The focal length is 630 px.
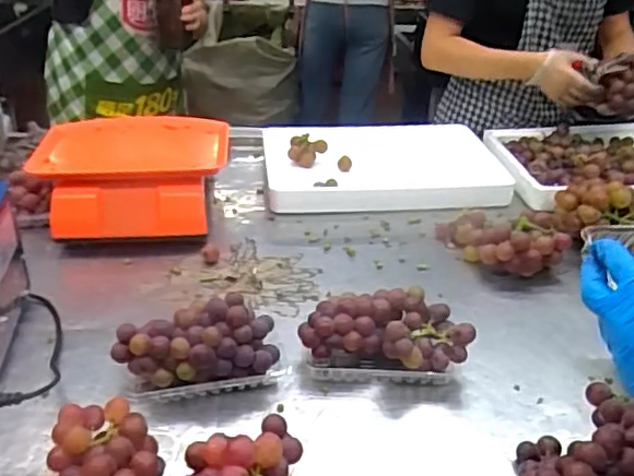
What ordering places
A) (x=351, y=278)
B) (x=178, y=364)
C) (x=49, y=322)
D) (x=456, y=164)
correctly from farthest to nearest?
(x=456, y=164) > (x=351, y=278) > (x=49, y=322) > (x=178, y=364)

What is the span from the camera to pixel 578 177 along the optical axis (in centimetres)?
112.7

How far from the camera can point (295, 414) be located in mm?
705

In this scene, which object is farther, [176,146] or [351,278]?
[176,146]

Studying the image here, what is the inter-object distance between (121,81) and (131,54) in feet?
0.258

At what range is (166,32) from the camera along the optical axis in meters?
1.772

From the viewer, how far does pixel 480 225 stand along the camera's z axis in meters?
0.996

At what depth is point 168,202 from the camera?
1027 mm

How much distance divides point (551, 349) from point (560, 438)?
15.3 centimetres

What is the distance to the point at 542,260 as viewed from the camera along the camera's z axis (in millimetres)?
923

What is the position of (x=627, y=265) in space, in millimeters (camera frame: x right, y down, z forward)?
(224, 20, 456)

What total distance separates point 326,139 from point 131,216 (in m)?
0.457

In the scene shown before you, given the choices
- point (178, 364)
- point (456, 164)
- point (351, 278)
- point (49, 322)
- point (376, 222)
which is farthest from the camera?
point (456, 164)

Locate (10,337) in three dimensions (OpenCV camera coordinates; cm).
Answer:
(-41.0, 13.4, 84.6)

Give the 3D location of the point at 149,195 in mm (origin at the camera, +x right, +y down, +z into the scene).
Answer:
(-272, -68, 1026)

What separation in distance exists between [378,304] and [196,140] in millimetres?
581

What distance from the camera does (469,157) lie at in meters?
1.241

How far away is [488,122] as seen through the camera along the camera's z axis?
1375 millimetres

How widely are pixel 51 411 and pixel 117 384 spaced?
7.5 cm

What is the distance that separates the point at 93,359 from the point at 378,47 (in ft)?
6.416

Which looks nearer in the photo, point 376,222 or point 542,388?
point 542,388

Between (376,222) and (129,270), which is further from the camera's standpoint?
(376,222)

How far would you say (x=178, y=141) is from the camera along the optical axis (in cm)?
119.8
